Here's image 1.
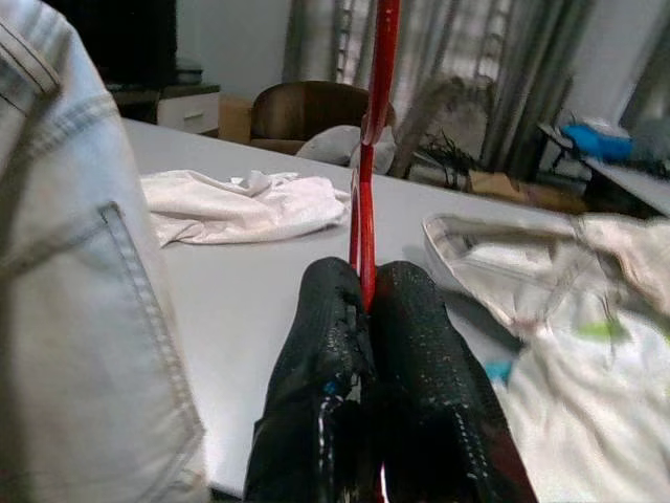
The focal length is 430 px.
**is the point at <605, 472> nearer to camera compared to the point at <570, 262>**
yep

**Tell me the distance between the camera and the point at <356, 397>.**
About 6.0 cm from the camera.

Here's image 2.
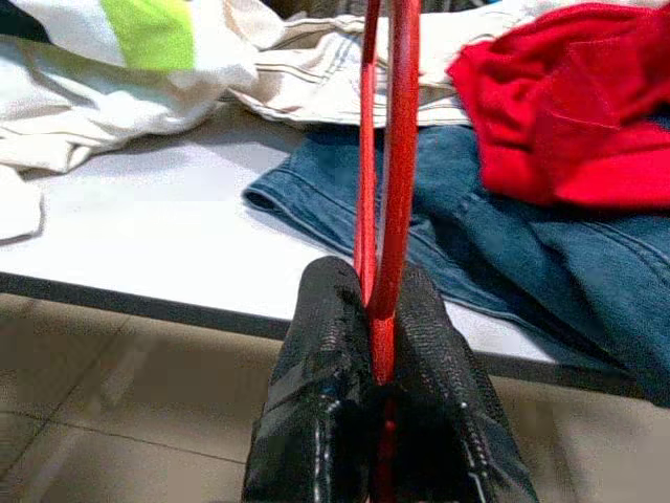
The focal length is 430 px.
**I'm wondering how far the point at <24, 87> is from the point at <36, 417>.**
Straight line: 87.7 cm.

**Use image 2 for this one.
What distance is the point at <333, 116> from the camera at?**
Maybe 31.6 cm.

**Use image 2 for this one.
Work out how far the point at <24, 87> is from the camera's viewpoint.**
I'd estimate 30.8 cm.

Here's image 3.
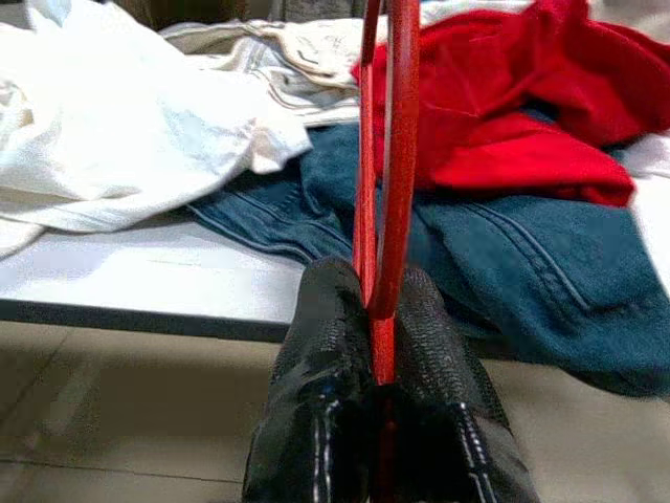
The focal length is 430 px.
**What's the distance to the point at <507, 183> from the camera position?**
20.9 cm or so.

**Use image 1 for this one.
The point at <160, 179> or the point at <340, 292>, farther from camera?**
It would be the point at <160, 179>.

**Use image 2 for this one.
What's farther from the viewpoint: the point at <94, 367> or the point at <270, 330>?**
That's the point at <94, 367>.

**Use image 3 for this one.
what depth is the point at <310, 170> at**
27.3 cm from the camera.

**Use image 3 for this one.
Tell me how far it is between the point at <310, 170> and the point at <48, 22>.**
I get 18.9 cm.

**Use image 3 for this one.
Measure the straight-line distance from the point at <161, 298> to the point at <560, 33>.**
26.9 cm

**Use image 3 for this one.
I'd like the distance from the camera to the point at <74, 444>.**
About 87.0 cm.

